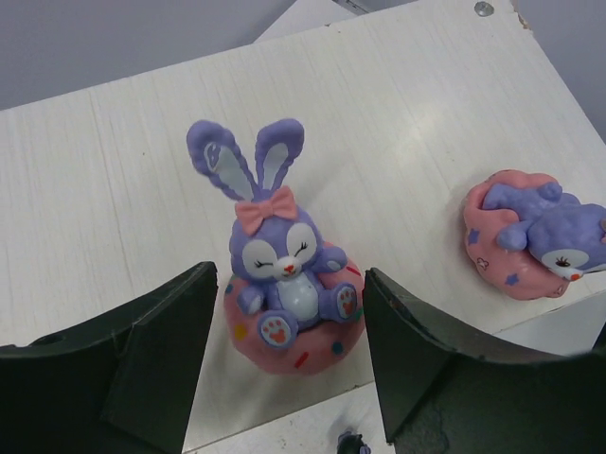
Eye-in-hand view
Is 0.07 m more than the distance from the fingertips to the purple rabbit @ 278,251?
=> yes
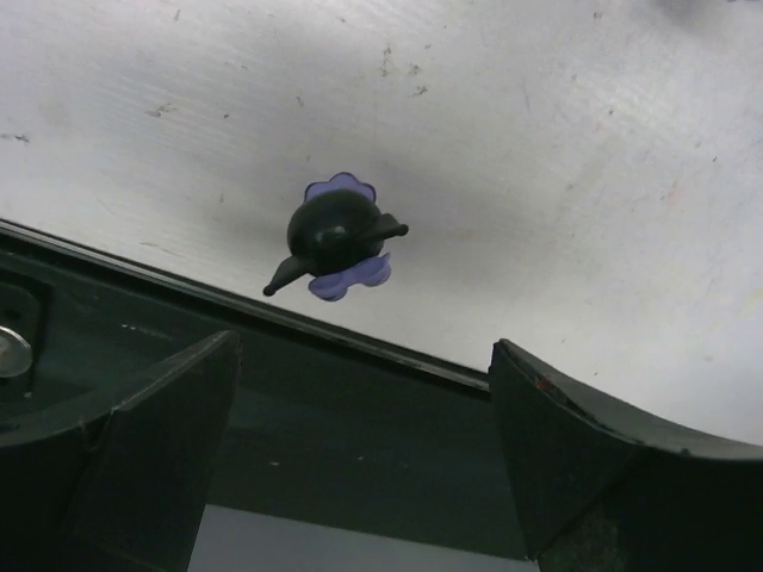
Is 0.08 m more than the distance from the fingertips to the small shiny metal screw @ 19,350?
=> no
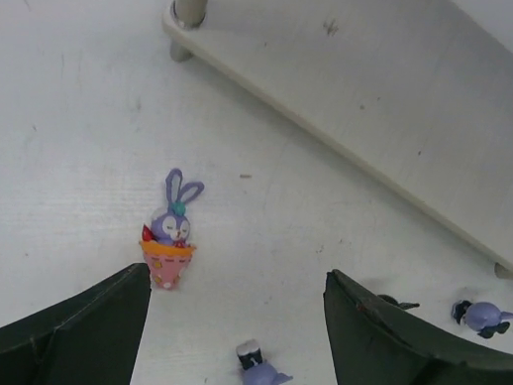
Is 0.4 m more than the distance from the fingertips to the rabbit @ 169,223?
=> yes
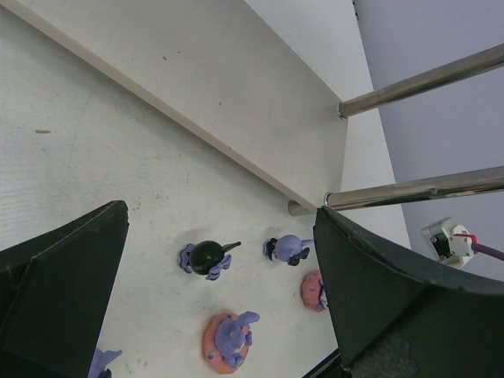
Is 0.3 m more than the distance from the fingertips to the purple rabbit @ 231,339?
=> yes
